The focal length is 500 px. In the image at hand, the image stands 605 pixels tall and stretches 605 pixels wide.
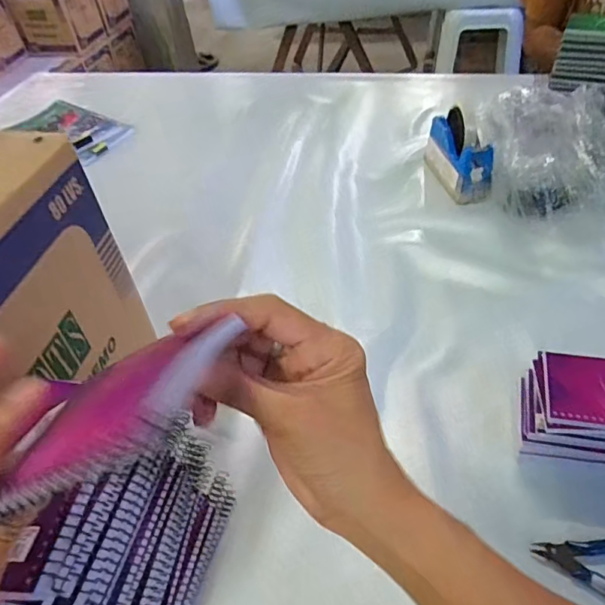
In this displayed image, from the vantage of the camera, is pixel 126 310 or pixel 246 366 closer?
pixel 246 366

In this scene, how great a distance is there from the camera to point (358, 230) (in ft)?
2.393

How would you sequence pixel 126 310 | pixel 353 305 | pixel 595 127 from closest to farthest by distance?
pixel 126 310
pixel 353 305
pixel 595 127

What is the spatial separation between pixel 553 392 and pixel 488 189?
0.456 metres

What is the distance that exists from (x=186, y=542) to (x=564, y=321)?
1.700ft

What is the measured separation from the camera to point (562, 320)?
623 millimetres

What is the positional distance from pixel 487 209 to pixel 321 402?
0.688m

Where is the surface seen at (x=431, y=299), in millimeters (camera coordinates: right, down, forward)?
(174, -1, 665)

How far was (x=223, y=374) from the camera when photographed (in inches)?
8.59

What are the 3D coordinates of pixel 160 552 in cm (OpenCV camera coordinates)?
(-10.6, 18.8, 35.8)

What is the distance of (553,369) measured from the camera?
0.467m

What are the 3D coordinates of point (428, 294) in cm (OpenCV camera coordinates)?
(17.2, -0.8, 67.3)

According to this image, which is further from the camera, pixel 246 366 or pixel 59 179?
pixel 59 179

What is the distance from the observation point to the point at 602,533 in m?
0.419

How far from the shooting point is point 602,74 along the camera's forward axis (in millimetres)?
870

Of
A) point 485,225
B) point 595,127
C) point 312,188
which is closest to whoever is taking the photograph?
point 595,127

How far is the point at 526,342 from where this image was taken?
0.599 metres

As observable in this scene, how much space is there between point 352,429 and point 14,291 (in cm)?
26.1

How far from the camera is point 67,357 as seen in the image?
0.398 m

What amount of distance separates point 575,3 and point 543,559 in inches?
51.56

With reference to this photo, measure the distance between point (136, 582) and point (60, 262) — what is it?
0.241 meters

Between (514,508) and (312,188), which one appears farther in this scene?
(312,188)

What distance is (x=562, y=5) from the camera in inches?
47.96
